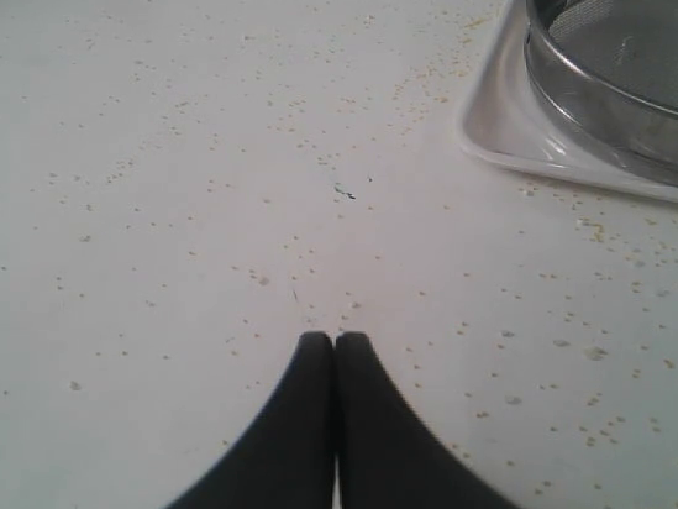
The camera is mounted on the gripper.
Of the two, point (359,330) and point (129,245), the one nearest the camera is point (359,330).
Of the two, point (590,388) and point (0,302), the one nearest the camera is point (590,388).
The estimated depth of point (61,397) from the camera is 10.3 in.
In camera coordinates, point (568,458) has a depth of 9.1 in.
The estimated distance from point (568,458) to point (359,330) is 3.7 in.
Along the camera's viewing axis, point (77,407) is 10.1 in out.
